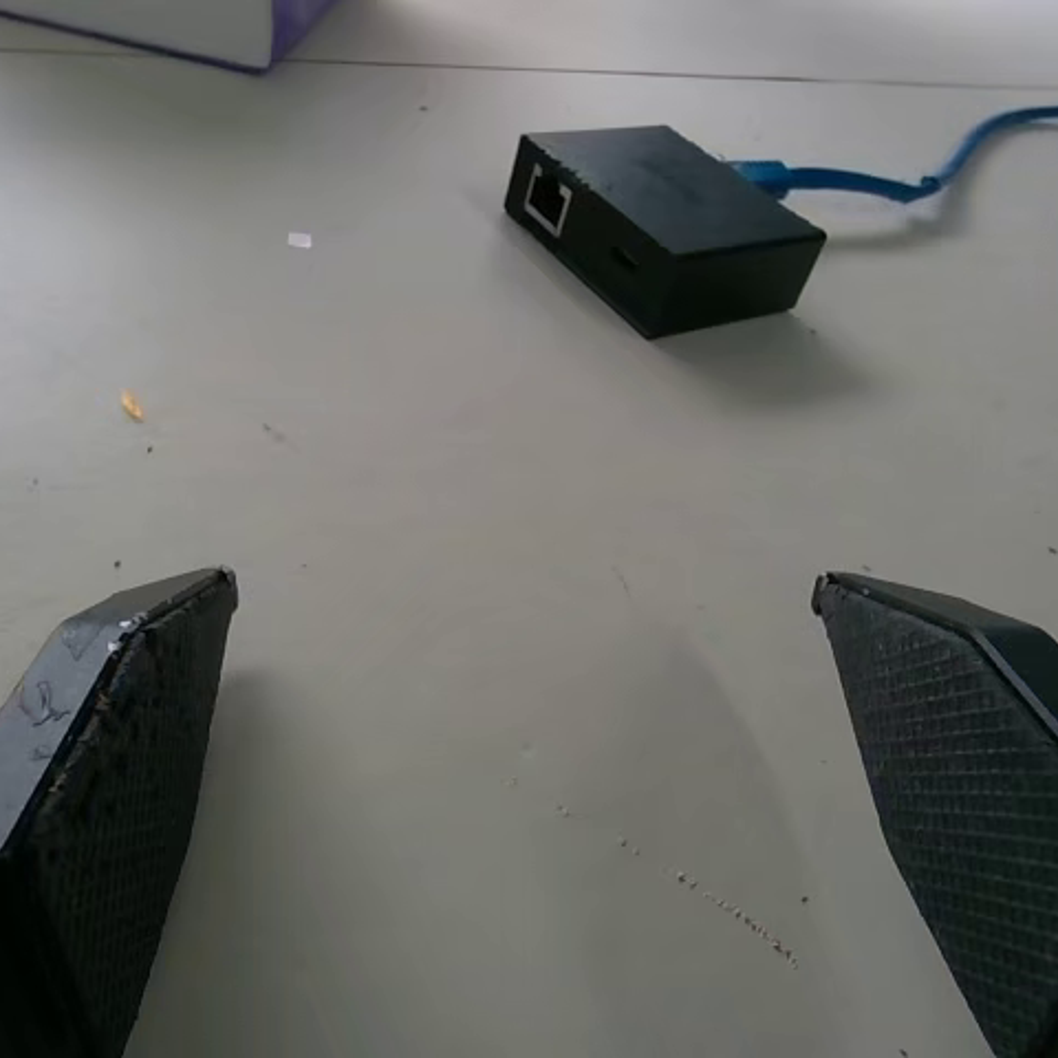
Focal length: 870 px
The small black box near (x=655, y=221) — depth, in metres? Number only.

0.181

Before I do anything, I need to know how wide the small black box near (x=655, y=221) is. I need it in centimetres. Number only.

7.0

